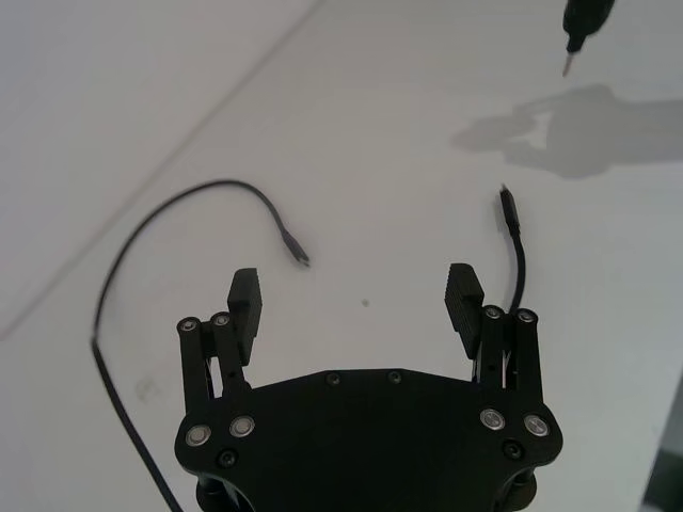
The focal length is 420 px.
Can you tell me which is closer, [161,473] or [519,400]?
[519,400]

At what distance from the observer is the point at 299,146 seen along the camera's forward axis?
1.375ft

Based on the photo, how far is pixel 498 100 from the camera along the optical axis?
16.09 inches

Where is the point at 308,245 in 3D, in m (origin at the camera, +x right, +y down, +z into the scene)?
(-0.025, -0.009, 0.330)

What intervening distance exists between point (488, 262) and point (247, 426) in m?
0.232

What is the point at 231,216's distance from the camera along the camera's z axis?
1.230 ft

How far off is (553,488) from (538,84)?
1.183 feet

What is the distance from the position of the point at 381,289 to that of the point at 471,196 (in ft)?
0.367

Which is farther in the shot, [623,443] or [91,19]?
[91,19]

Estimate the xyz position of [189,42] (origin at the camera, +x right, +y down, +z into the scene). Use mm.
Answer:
(-182, -260, 502)

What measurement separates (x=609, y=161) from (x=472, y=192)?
0.111m

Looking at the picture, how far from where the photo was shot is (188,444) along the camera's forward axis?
0.319 feet

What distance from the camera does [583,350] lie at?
0.243 metres

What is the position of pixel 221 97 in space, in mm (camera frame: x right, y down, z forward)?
(-157, -211, 552)

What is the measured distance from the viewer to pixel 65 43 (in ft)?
1.280

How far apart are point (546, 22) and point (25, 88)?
0.533m

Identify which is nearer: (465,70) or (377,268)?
(377,268)

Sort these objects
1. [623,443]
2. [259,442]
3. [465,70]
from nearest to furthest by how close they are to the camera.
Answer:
1. [259,442]
2. [623,443]
3. [465,70]

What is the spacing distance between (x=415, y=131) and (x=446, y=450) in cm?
35.5

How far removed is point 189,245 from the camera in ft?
1.201

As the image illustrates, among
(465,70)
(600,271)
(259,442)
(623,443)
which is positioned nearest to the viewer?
(259,442)

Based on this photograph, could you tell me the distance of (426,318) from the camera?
0.272 metres

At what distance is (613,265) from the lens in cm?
27.4
